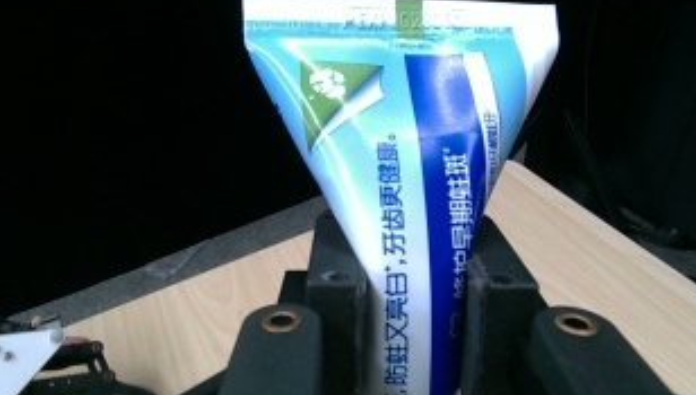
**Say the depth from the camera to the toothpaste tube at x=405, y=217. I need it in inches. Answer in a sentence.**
The estimated depth of the toothpaste tube at x=405, y=217 from the camera is 3.1 in.

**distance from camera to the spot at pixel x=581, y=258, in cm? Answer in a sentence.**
The camera sees the spot at pixel x=581, y=258 at a depth of 43.6 cm.

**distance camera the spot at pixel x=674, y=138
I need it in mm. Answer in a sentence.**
The camera is separated from the spot at pixel x=674, y=138 by 1160 mm.

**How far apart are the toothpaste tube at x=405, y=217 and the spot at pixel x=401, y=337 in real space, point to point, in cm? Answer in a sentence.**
From the toothpaste tube at x=405, y=217 to the spot at pixel x=401, y=337 it is 2.0 cm.

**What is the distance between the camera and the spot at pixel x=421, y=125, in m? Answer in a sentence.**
In this image, the depth of the spot at pixel x=421, y=125 is roughly 0.080 m.

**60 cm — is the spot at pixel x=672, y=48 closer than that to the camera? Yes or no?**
no

